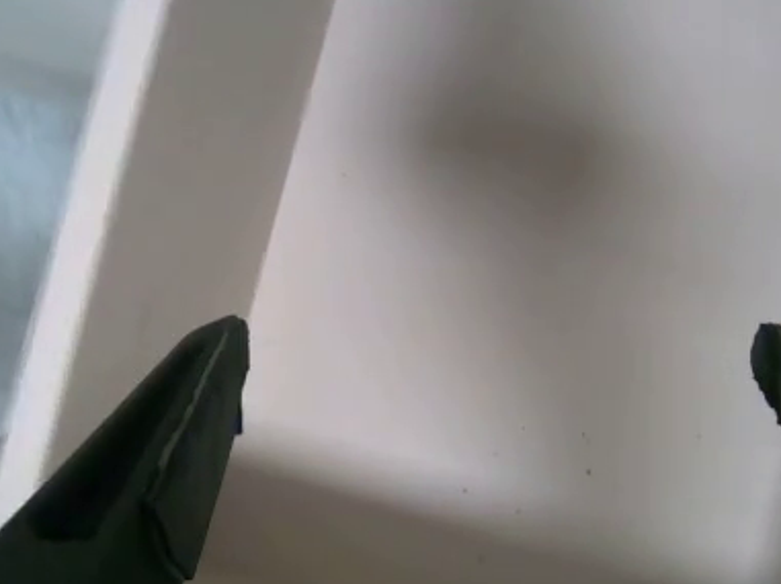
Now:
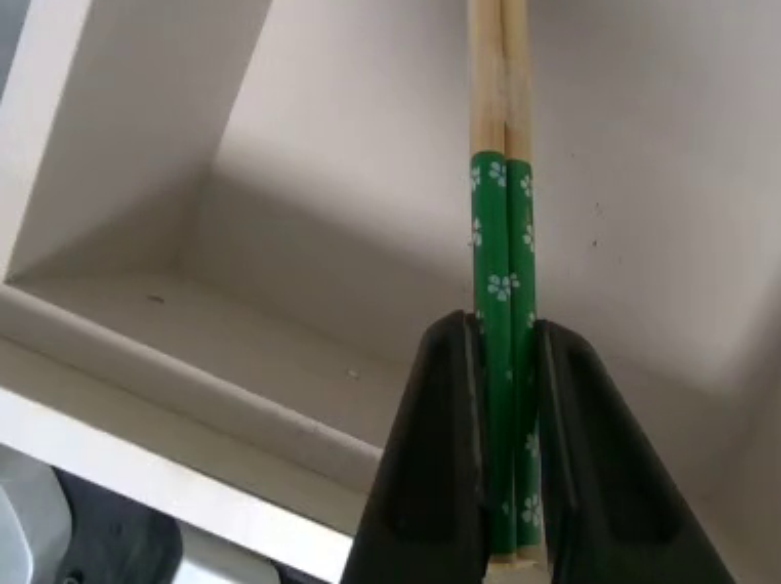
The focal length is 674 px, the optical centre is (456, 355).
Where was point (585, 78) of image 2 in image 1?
[548, 311]
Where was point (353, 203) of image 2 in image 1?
[346, 462]
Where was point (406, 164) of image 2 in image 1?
[392, 418]
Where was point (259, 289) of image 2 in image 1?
[266, 559]
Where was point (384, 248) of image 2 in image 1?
[381, 502]
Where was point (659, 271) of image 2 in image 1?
[661, 484]
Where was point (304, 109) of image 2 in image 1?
[290, 381]
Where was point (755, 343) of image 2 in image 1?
out of view
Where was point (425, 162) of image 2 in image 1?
[409, 413]
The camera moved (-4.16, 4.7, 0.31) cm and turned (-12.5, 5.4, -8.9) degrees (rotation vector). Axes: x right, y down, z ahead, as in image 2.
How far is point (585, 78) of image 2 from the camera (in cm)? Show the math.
Match in image 1: (548, 311)
Lens distortion: small
With the camera's turn undone = (548, 311) rotated by (12.5, -5.4, 8.9) degrees = (504, 171)
Disparity in y = 171 - 78 = 93 px
Pixels from centre = 171 - 355 = -184 px
Depth = (focal length × move down - pixels from centre × move ahead) / disparity = (674 × 4.7 - (-184) × 0.31) / 93 = (3167.8 - (-57.04)) / 93 = 3224.84 / 93 = 34.7 cm
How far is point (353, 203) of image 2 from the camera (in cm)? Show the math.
Match in image 1: (346, 462)
Lens distortion: small
With the camera's turn undone = (346, 462) rotated by (12.5, -5.4, 8.9) degrees = (277, 292)
Disparity in y = 292 - 203 = 89 px
Pixels from centre = 292 - 355 = -63 px
Depth = (focal length × move down - pixels from centre × move ahead) / disparity = (674 × 4.7 - (-63) × 0.31) / 89 = (3167.8 - (-19.53)) / 89 = 3187.33 / 89 = 35.8 cm
